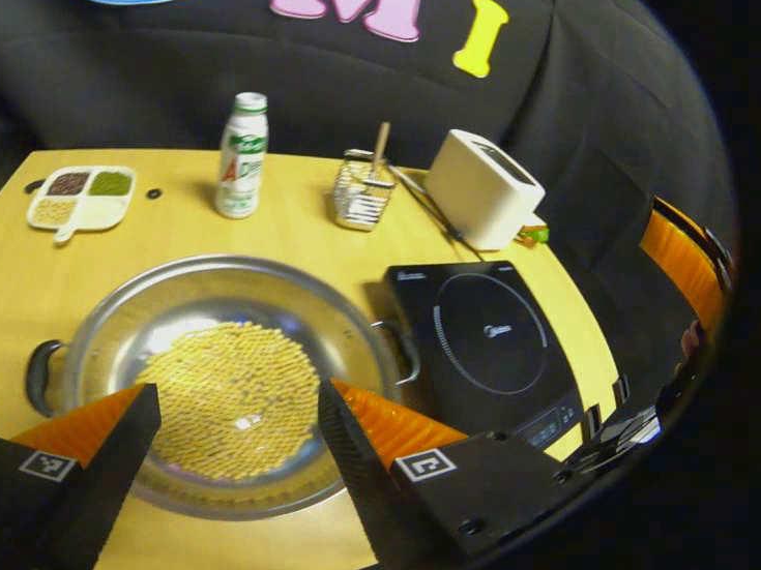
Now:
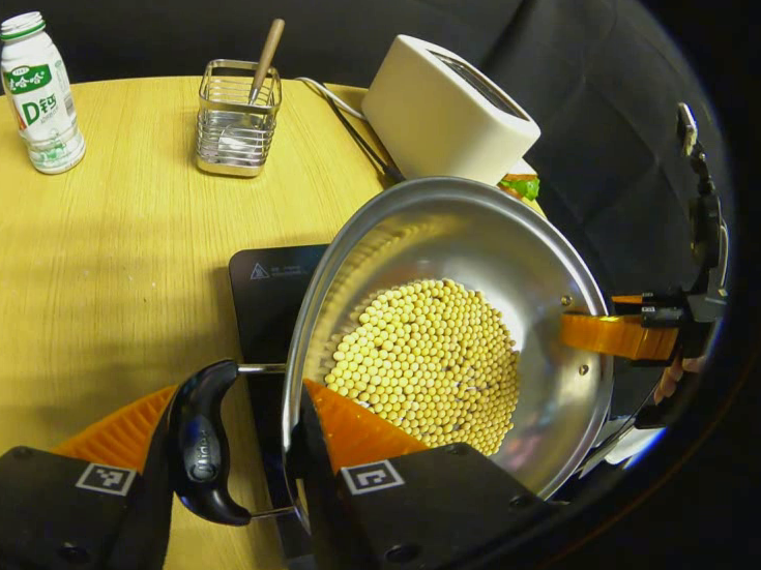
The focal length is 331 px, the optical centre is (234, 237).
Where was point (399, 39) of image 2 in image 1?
[451, 133]
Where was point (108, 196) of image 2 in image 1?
[282, 237]
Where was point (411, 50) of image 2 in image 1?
[459, 141]
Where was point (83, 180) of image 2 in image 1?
[261, 225]
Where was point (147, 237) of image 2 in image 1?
[318, 263]
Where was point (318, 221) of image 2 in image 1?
[412, 258]
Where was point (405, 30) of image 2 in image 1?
[448, 121]
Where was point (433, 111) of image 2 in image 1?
[475, 186]
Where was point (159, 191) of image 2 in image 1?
[316, 236]
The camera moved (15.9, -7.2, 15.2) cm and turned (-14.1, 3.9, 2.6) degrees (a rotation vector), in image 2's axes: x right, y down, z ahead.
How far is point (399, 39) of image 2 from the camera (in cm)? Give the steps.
Match in image 1: (451, 133)
Lens distortion: too large to triangulate
Estimated depth ~ 31.7 cm
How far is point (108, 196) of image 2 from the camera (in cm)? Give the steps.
Match in image 1: (282, 237)
Lens distortion: too large to triangulate
Estimated depth ~ 30.8 cm
